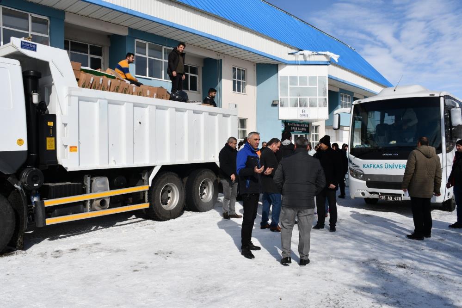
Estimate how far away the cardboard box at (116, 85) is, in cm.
738.7
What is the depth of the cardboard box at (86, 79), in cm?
685.5
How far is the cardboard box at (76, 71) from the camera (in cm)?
679.3
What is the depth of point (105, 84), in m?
7.24
